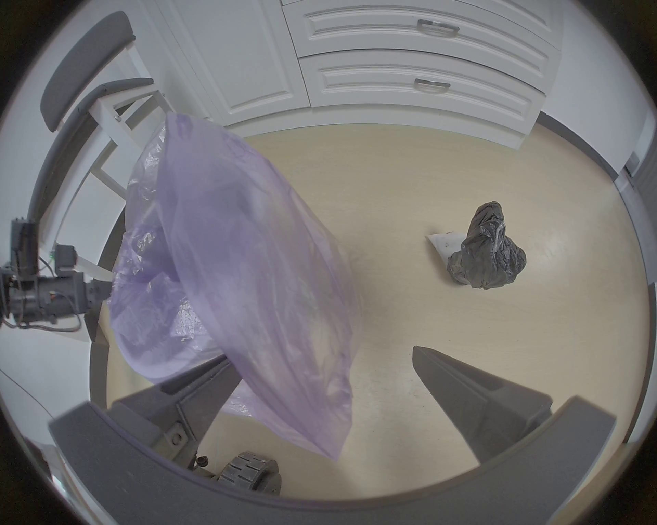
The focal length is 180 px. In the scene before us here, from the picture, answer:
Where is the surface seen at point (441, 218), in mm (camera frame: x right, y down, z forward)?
(251, -99, 347)

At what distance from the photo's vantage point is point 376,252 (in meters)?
0.34

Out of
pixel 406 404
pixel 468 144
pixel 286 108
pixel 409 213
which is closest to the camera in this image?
pixel 406 404

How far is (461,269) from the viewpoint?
24.4cm

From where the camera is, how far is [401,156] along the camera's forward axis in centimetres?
44.3

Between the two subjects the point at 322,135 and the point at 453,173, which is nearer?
the point at 453,173

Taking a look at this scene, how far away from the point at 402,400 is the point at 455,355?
0.394 ft

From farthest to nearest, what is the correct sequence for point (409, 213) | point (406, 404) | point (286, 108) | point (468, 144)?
point (286, 108) > point (468, 144) > point (409, 213) > point (406, 404)

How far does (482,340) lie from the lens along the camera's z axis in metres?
0.24

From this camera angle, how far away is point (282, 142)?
0.58m

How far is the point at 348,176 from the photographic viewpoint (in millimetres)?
440

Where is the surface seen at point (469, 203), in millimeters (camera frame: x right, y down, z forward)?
(344, -146, 350)

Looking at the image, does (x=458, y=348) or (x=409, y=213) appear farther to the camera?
(x=409, y=213)

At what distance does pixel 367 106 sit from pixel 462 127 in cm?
34.4

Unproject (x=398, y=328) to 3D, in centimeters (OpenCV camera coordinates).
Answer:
(12.0, 11.3, 28.5)

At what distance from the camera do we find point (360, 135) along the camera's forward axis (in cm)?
51.3

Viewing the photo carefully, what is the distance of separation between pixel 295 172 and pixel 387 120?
0.39 m

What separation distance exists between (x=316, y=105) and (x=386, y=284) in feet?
2.09

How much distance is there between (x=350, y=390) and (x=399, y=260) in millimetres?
251

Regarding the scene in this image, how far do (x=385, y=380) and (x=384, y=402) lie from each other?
3.8cm

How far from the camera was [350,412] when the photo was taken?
0.24m

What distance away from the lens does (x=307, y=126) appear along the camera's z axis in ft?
1.95
